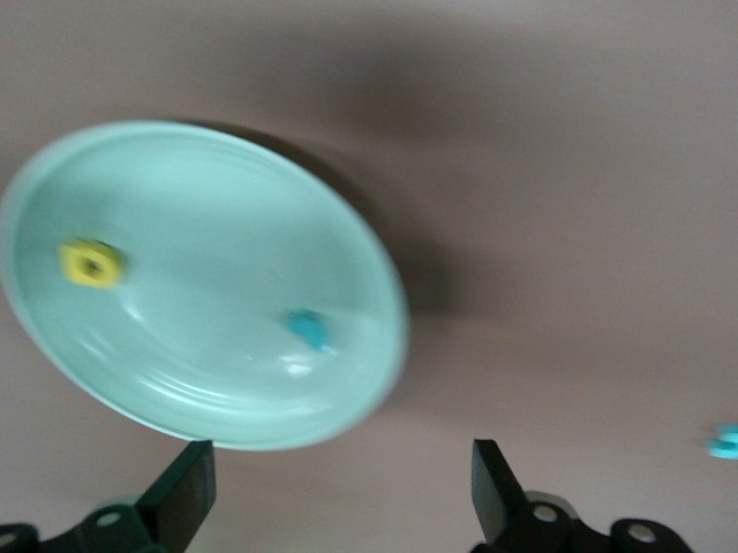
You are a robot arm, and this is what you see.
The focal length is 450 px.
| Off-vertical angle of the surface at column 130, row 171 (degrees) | 65 |
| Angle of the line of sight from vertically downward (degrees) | 33 |
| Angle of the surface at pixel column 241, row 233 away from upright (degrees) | 88 |
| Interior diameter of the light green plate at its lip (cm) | 19 |
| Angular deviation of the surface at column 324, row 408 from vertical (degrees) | 40 |
